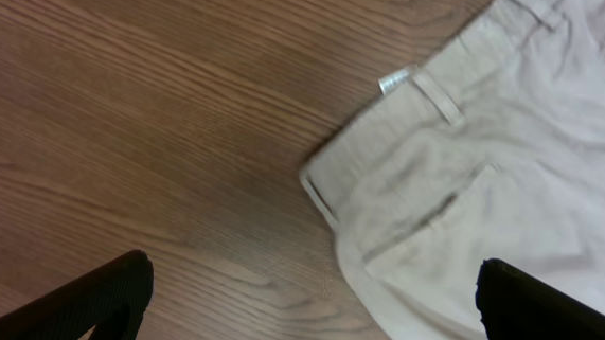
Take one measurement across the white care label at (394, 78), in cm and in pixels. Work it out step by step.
Physical size ≈ 3.5 cm
Edges: (380, 88), (415, 65)
Size in the image = √((415 - 380)² + (88 - 65)²) = 42 px
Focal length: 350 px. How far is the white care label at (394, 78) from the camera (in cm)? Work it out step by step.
Distance from the camera = focal length · physical size / size in the image = 350 · 3.5 / 42 = 29.2 cm
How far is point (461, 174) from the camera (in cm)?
29.9
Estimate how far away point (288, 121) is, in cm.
30.5
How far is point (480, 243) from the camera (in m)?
0.303
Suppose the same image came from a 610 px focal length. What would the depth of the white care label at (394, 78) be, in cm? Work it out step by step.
Distance from the camera = focal length · physical size / size in the image = 610 · 3.5 / 42 = 50.8 cm
